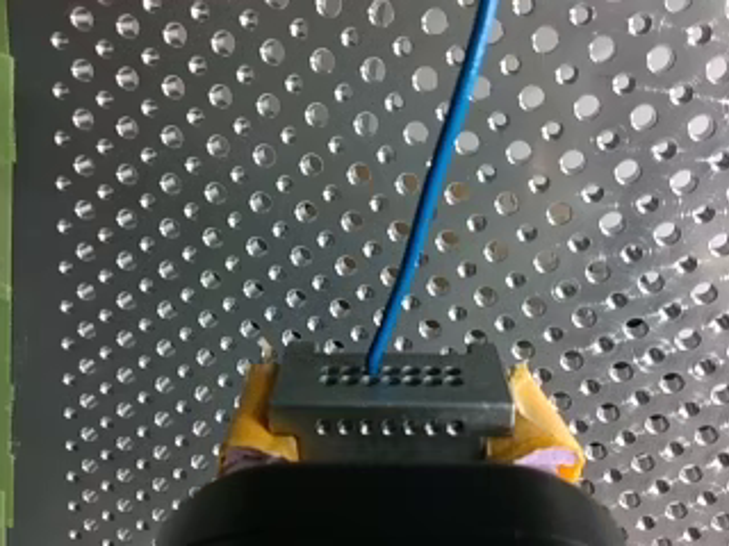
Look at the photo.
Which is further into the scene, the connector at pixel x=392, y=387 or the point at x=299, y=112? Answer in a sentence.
When the connector at pixel x=392, y=387 and the point at x=299, y=112 are compared by camera distance, the farther is the point at x=299, y=112.

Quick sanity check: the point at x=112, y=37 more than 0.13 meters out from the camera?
yep

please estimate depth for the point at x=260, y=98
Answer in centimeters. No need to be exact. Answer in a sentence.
The distance between the lens and the point at x=260, y=98 is 28 centimeters.

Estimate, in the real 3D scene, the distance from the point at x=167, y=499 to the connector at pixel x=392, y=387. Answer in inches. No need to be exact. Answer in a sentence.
The straight-line distance between the point at x=167, y=499 and the connector at pixel x=392, y=387 is 11 inches.

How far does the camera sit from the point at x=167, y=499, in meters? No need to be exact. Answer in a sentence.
From where the picture was taken, the point at x=167, y=499 is about 0.36 meters away.

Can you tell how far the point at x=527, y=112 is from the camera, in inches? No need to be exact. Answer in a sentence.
The point at x=527, y=112 sits 10 inches from the camera.

